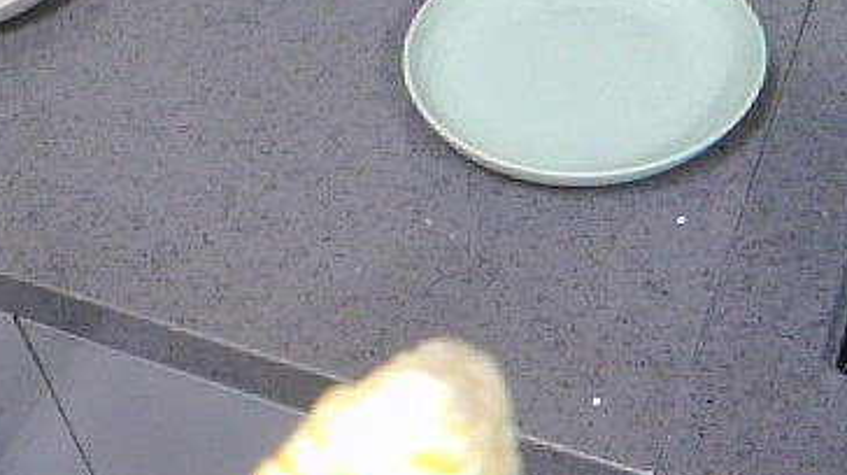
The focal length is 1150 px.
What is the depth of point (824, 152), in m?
0.616
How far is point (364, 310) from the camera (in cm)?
60.4
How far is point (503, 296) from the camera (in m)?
0.595
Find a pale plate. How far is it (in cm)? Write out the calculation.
Pixel: (573, 61)
Edges: (406, 62), (764, 62)
Apparent size = 764 - 406 = 358 px
True size ≈ 19.3 cm
Distance from the camera = focal length * true size / apparent size = 1150 * 19.3 / 358 = 62.0 cm
